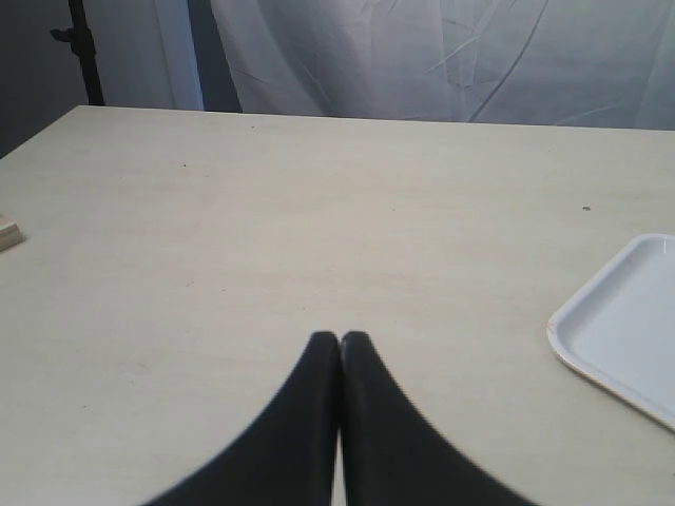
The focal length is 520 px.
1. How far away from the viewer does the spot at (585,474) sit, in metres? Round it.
0.28 metres
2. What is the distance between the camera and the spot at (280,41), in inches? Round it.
32 inches
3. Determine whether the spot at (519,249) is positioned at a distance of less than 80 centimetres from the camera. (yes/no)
yes
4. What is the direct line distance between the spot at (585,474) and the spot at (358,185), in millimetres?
330 millimetres
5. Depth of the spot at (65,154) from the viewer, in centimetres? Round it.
59 centimetres
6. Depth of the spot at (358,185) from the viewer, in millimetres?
534 millimetres
